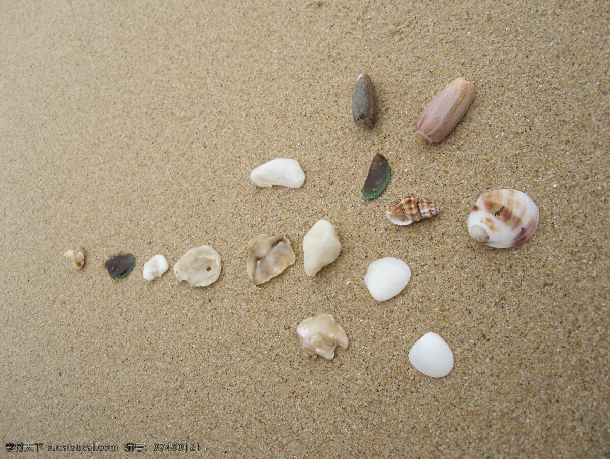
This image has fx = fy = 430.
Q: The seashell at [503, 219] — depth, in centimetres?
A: It's roughly 18.2 cm from the lens.
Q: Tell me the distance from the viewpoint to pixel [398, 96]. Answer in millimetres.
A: I'd estimate 218 mm.
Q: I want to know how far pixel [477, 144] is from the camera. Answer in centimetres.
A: That's 20.0 cm.
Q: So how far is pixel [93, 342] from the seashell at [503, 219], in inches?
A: The distance is about 9.2 in.
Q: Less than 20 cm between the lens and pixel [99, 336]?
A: no
